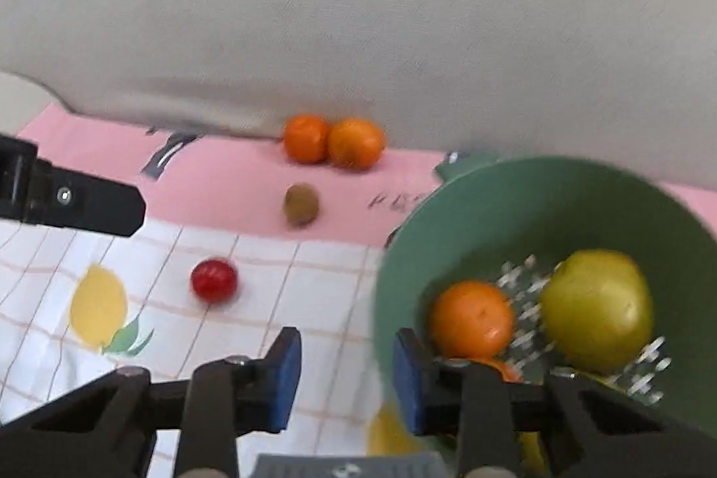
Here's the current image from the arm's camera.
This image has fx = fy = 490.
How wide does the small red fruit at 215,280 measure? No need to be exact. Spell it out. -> thirty millimetres
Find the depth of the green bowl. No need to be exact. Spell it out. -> two hundred seventy-four millimetres
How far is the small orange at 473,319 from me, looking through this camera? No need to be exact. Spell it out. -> two hundred forty-eight millimetres
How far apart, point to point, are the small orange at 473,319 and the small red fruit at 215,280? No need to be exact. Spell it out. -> one hundred fifty-nine millimetres
